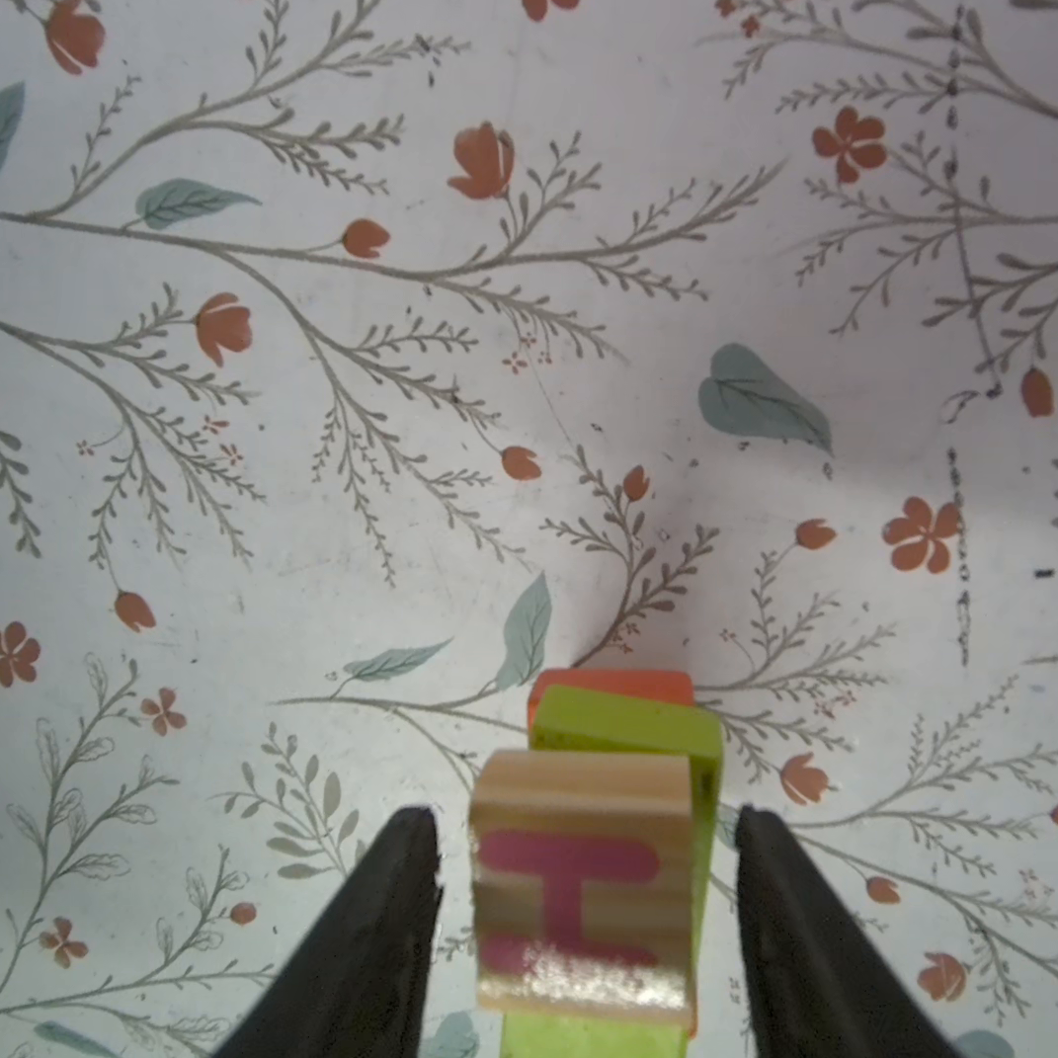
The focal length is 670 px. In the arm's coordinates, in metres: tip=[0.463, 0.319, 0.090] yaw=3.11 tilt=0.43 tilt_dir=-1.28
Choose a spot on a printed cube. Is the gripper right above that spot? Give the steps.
Printed cube: pixel (579, 880)
Where the gripper would land: (580, 852)
Offset right in the picture ≈ 0.001 m
Offset up in the picture ≈ 0.001 m
Picture right, in the arm's axes = (cos(yaw), sin(yaw)) = (cos(3.11), sin(3.11)) = (-1.000, 0.032)
Picture up, in the arm's axes = (-sin(yaw), cos(yaw)) = (-0.032, -1.000)
Move = offset right × picture right + offset up × picture up = 0.001 × (-1.000, 0.032) + 0.001 × (-0.032, -1.000) = (-0.001, -0.001) m
Goal = tip + move = (0.463, 0.319) + (-0.001, -0.001) = (0.462, 0.318) m
Distance to move = √((-0.001)² + (-0.001)²) = 0.001 m
Lined up (within 0.02 m)? 0.001 < 0.02, so yes
